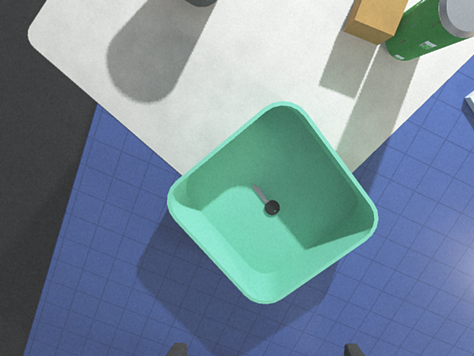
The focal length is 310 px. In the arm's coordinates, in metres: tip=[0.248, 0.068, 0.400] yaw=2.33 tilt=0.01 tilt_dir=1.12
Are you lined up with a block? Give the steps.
Block: pixel (375, 19)
Going straight down, the gripper lands at: (266, 170)
Error right in the picture ≈ 0.118 m
Error up in the picture ≈ 0.175 m
Picture right, in the arm's axes = (cos(yaw), sin(yaw)) = (cos(2.33), sin(2.33)) = (-0.688, 0.725)
Picture up, in the arm's axes = (-sin(yaw), cos(yaw)) = (-0.725, -0.688)
Move = error right × picture right + error up × picture up = 0.118 × (-0.688, 0.725) + 0.175 × (-0.725, -0.688) = (-0.208, -0.035) m
New position = tip + move = (0.248, 0.068) + (-0.208, -0.035) = (0.040, 0.033) m
Length of the move = √((-0.208)² + (-0.035)²) = 0.211 m
Lined up (within 0.02 m)? 0.211 ≥ 0.02, so no
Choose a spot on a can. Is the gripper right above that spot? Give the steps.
Can: pixel (440, 25)
Going straight down, the gripper lands at: (266, 170)
Error right in the picture ≈ 0.152 m
Error up in the picture ≈ 0.151 m
Picture right, in the arm's axes = (cos(yaw), sin(yaw)) = (cos(2.33), sin(2.33)) = (-0.688, 0.725)
Picture up, in the arm's axes = (-sin(yaw), cos(yaw)) = (-0.725, -0.688)
Move = error right × picture right + error up × picture up = 0.152 × (-0.688, 0.725) + 0.151 × (-0.725, -0.688) = (-0.214, 0.006) m
New position = tip + move = (0.248, 0.068) + (-0.214, 0.006) = (0.034, 0.074) m
Length of the move = √((-0.214)² + 0.006²) = 0.214 m
Lined up (within 0.02 m)? 0.214 ≥ 0.02, so no
